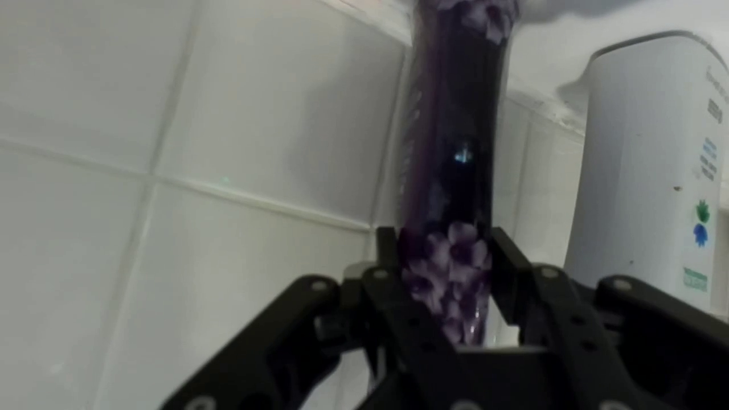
Camera-to-bottle at 455,170 range?
Answer: about 5.9 inches
The spot at pixel 198,261 farther than the spot at pixel 545,275 by?
Answer: about 2.5 inches
How far from the camera would you say the spot at pixel 183,248 is?
Answer: about 7.2 inches
How far away from the viewer does the spot at pixel 491,116 sit?
Answer: about 6.2 inches
Could you estimate how far the spot at pixel 697,316 is from the camera?
Answer: about 4.1 inches
If you stretched a string from the spot at pixel 545,275 straight to the bottle at 455,170, how long would it be?
Answer: about 1.9 inches
Depth to the spot at pixel 59,128, please.
Answer: about 6.5 inches
